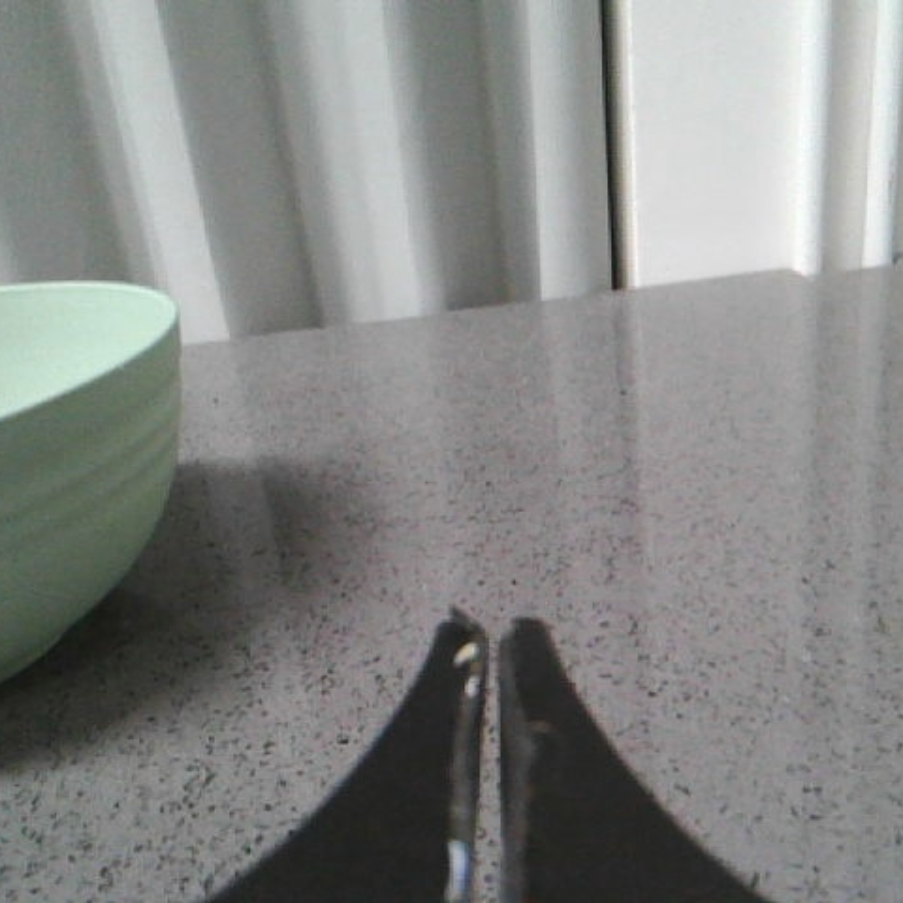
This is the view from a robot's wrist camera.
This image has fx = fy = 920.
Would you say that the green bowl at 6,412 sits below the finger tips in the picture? no
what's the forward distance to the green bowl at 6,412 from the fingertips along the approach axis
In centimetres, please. 11.0
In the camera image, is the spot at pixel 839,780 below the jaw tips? yes
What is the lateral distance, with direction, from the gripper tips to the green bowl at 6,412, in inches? left: 4.5
